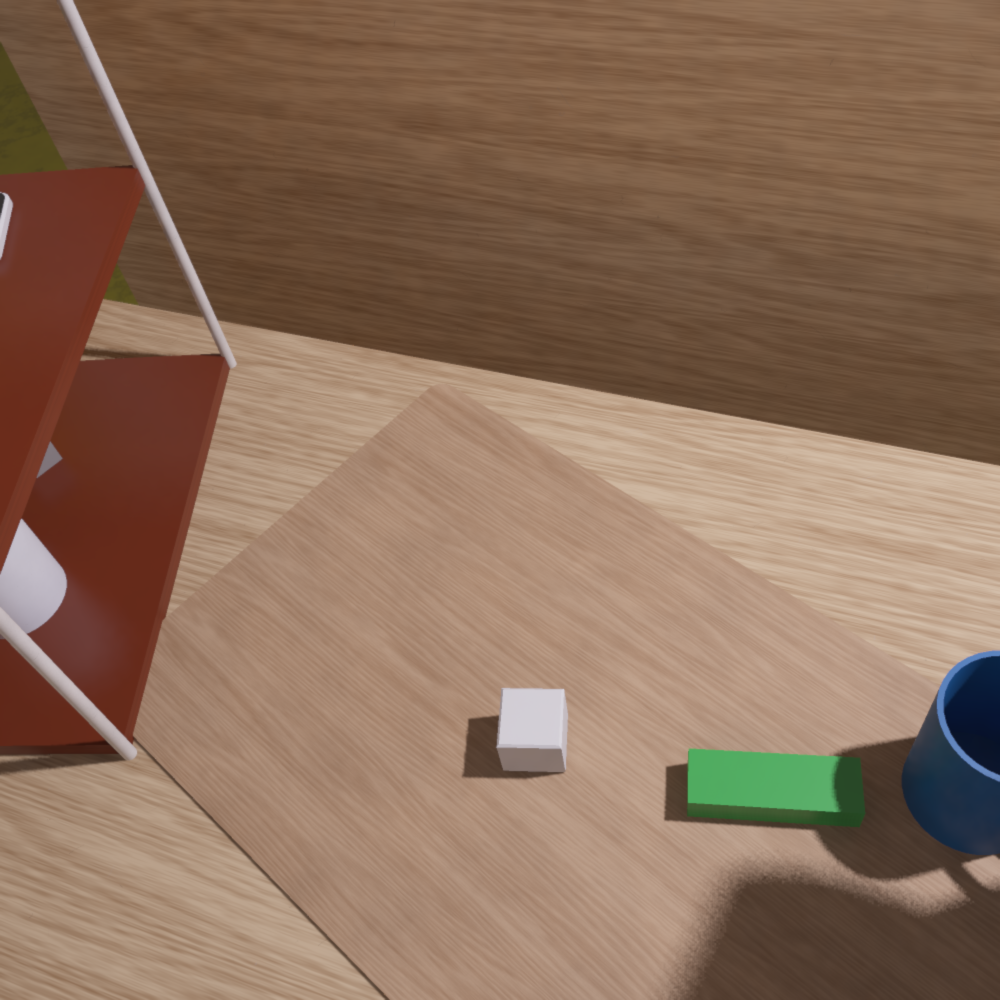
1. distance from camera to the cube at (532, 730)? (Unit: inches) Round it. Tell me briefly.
About 25 inches.
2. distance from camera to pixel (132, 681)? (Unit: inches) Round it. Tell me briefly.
About 28 inches.
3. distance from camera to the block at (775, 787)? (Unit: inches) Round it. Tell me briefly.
About 24 inches.
